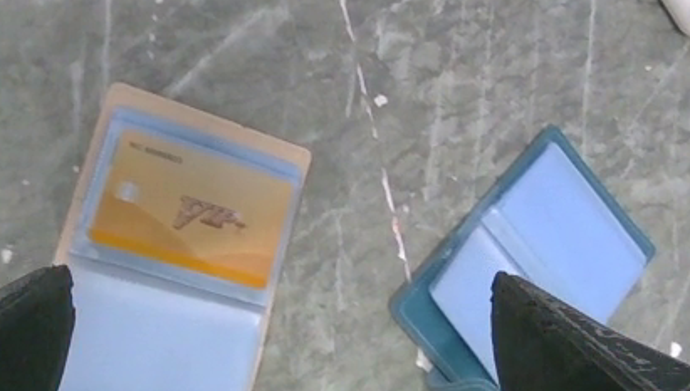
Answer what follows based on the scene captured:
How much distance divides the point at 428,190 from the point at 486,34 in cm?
10.5

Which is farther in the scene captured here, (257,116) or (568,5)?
(568,5)

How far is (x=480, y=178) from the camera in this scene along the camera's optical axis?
1.374 feet

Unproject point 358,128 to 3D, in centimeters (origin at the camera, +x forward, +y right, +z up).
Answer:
(39.2, 0.7, 3.6)

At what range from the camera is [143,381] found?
310 millimetres

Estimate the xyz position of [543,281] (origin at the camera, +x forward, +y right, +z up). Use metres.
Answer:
(0.411, 0.110, -0.048)

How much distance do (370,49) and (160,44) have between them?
0.12 meters

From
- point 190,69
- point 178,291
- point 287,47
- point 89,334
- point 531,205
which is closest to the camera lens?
point 89,334

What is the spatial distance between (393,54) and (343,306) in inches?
5.63

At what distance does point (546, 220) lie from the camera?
0.42 meters

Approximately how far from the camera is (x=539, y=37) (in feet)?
1.49

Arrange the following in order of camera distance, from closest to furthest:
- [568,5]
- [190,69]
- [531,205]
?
[190,69], [531,205], [568,5]

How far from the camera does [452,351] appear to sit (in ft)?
1.25

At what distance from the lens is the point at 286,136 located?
0.38 meters

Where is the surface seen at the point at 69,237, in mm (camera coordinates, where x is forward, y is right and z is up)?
(323, -125, -19)

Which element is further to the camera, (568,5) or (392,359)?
(568,5)

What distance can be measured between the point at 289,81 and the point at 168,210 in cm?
9.7

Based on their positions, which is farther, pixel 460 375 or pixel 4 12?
pixel 460 375

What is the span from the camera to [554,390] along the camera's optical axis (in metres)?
0.11

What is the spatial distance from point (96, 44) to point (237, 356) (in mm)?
163

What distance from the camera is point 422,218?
400 mm

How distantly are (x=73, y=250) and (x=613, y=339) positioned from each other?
10.66 inches

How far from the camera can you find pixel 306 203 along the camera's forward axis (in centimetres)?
37.4
